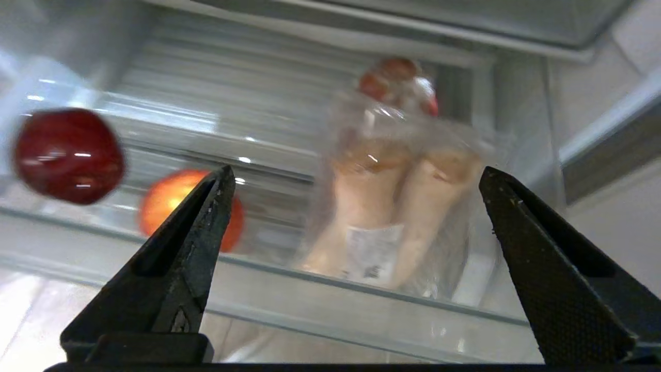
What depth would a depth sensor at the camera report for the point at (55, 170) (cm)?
23.5

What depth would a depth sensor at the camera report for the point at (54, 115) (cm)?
24.4

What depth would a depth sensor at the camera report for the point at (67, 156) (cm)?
23.6

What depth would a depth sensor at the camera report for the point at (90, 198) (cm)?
25.5

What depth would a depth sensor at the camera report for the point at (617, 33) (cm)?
20.4

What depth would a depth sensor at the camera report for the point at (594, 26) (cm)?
21.5

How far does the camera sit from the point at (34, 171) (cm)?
23.5

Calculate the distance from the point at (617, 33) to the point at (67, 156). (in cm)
37.3

